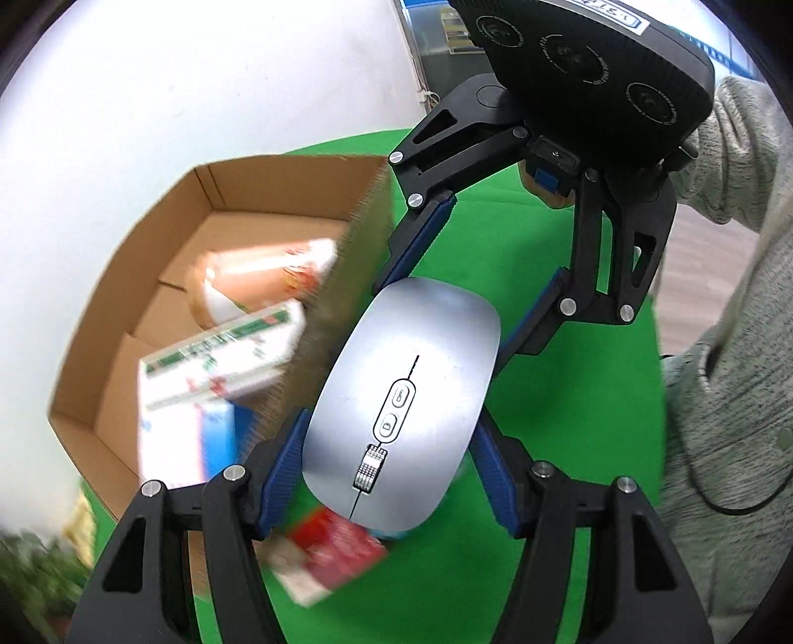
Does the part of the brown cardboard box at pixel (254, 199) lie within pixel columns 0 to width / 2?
yes
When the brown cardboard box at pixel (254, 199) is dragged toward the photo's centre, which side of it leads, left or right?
right
